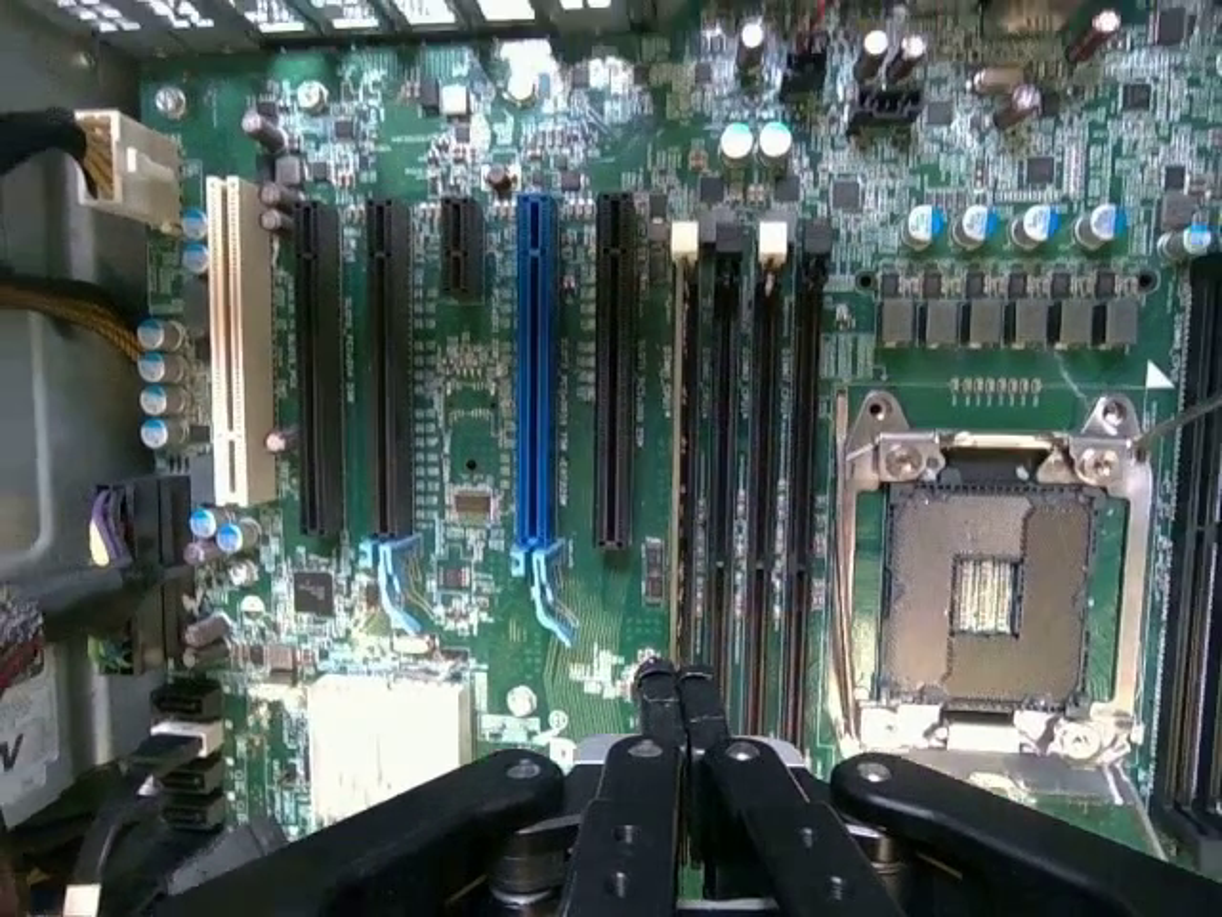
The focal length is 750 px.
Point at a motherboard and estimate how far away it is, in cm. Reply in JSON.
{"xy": [753, 339], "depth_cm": 19.2}
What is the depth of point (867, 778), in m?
0.101
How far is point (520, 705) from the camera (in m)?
0.209
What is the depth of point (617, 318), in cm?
19.4
